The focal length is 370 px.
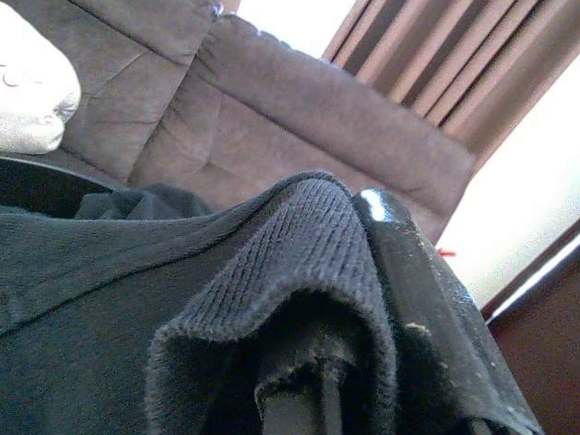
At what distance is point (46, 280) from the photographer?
11.7 centimetres

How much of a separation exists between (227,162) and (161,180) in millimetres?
158

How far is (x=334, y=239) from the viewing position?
0.207 feet

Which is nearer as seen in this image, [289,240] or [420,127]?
[289,240]

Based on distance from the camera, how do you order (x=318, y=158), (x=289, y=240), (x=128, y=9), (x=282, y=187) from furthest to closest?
(x=318, y=158)
(x=128, y=9)
(x=282, y=187)
(x=289, y=240)

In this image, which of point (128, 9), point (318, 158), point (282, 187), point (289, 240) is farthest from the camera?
point (318, 158)

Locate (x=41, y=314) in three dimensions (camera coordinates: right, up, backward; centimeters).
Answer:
(-7.5, -2.9, -11.4)

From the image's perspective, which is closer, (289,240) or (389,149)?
(289,240)

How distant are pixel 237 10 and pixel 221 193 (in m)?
0.511

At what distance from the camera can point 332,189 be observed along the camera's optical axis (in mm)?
79

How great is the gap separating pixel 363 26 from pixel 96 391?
108.2 cm

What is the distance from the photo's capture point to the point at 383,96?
1.032m

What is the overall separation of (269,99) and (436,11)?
1.589ft

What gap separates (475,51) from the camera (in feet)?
3.207

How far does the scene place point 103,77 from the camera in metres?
0.818

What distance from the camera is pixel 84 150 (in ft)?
2.737

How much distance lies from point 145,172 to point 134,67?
9.24 inches

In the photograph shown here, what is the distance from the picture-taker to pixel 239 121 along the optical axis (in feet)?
3.001

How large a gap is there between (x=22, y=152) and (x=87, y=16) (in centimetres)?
34.1

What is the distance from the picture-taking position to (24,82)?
2.042 feet

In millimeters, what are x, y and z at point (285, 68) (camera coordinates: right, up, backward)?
(-11, 371, -931)

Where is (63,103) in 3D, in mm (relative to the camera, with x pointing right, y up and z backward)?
(-410, 206, -675)

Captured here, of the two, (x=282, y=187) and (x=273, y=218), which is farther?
(x=282, y=187)
